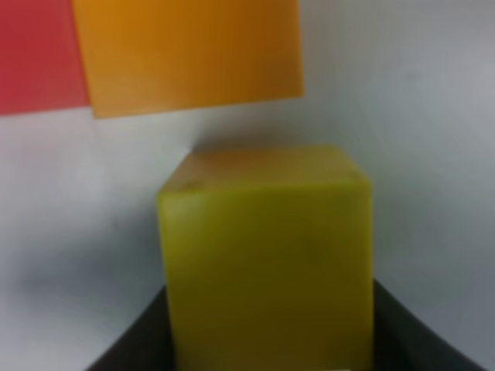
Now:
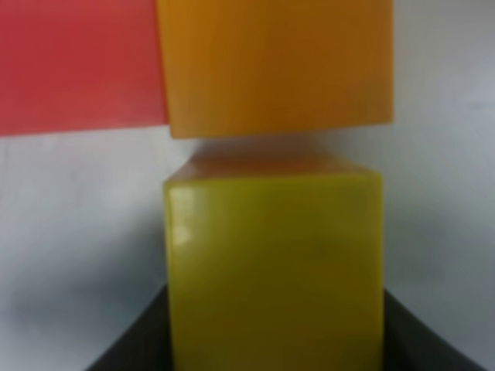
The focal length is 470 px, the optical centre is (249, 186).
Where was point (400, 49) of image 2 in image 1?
[333, 28]
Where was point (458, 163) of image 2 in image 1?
[393, 134]
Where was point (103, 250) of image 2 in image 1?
[61, 231]
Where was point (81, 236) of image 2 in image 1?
[39, 218]
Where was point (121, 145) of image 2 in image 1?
[72, 130]
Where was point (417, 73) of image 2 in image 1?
[350, 50]
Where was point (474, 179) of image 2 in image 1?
[409, 149]
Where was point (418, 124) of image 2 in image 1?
[354, 99]
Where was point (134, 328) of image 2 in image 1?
on the gripper
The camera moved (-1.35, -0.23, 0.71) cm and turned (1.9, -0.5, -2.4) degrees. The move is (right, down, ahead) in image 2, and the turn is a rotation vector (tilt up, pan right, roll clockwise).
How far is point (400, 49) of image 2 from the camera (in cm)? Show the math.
In image 1: (333, 28)
Lens distortion: small
Without the rotation = (333, 28) rotated by (-1.9, 0.5, 2.4) degrees = (343, 49)
Parallax in x = 343 - 400 = -57 px
Pixels from centre = 343 - 249 = 94 px
Depth = (focal length × move right - pixels from centre × move ahead) / parallax = (470 × (-1.35) - 94 × 0.71) / (-57) = (-634.5 - 66.74) / (-57) = -701.24 / (-57) = 12.3 cm
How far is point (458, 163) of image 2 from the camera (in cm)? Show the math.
In image 1: (393, 134)
Lens distortion: small
Without the rotation = (393, 134) rotated by (-1.9, 0.5, 2.4) degrees = (399, 156)
Parallax in x = 399 - 458 = -59 px
Pixels from centre = 399 - 249 = 150 px
Depth = (focal length × move right - pixels from centre × move ahead) / parallax = (470 × (-1.35) - 150 × 0.71) / (-59) = (-634.5 - 106.5) / (-59) = -741 / (-59) = 12.6 cm
